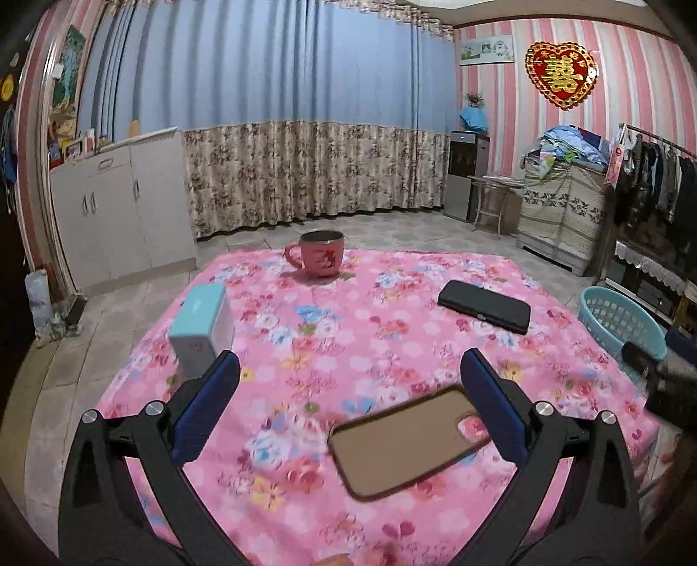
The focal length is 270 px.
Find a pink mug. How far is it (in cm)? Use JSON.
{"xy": [320, 254], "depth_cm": 44.4}
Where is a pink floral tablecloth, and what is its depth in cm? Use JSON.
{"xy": [349, 331], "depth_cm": 34.3}
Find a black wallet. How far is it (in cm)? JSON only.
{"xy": [484, 306], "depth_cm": 37.2}
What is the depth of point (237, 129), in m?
1.82
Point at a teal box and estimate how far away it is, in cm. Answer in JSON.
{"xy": [203, 329], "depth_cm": 22.6}
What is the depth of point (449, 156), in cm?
273.6
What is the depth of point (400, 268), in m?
0.51
